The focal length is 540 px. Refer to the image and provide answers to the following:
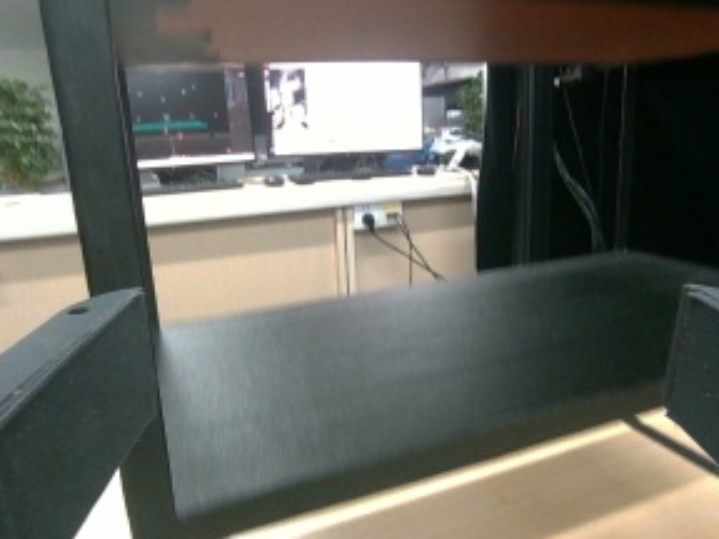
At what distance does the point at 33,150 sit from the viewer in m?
3.33

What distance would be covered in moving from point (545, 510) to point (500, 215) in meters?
1.11

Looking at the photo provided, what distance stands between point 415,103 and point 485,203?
0.75m

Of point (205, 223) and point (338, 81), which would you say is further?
point (338, 81)

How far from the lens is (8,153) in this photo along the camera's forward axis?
3.30m

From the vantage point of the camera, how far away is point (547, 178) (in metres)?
1.30

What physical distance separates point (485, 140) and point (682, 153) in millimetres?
454

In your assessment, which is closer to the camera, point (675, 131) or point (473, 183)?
point (675, 131)

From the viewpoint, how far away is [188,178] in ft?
5.71

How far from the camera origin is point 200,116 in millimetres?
1707

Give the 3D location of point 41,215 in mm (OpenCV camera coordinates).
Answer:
(-758, -128, 1292)

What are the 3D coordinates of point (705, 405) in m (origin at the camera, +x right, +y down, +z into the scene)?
(0.056, 0.022, 0.087)

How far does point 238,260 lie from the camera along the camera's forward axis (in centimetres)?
141.7

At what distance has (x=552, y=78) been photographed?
1.27 meters

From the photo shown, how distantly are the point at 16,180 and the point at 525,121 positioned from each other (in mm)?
3261

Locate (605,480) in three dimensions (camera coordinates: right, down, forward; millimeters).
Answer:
(179, 154, 393)

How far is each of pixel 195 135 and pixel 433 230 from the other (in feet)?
2.64

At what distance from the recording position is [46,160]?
132.71 inches

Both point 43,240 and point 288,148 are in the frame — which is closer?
point 43,240

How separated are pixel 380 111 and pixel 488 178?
0.70m

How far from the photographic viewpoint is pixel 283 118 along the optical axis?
1.84 metres
